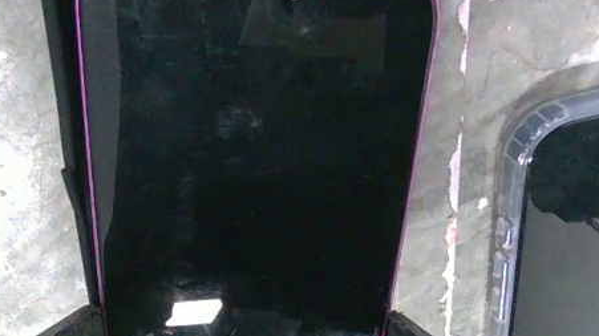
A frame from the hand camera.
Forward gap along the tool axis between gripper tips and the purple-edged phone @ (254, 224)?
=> Approximately 0.6 cm.
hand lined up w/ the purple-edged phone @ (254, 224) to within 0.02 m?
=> No.
